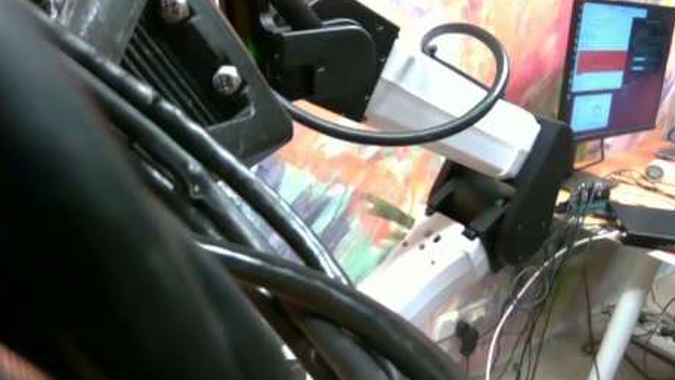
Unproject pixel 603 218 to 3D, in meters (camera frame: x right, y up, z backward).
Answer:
(0.679, -0.073, -1.246)

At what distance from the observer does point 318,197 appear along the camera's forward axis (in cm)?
109.4

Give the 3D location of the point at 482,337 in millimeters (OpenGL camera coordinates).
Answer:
(496, -509, -1645)

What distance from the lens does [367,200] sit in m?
1.189

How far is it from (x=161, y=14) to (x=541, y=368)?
2.107 metres

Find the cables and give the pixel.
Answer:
[333,315]

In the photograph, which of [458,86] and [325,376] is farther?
[458,86]

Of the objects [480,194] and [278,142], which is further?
[480,194]

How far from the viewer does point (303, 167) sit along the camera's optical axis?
1.044 meters

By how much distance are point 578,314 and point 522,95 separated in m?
1.226

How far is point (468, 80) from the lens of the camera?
35.8 centimetres

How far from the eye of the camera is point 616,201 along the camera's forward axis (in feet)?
4.175

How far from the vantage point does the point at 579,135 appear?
1.333 metres

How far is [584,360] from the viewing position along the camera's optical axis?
6.504ft

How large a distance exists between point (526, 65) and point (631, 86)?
0.341 meters

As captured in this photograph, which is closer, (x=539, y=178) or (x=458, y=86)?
(x=458, y=86)

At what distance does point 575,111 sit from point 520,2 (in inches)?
12.41

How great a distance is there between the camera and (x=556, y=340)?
207.6 cm
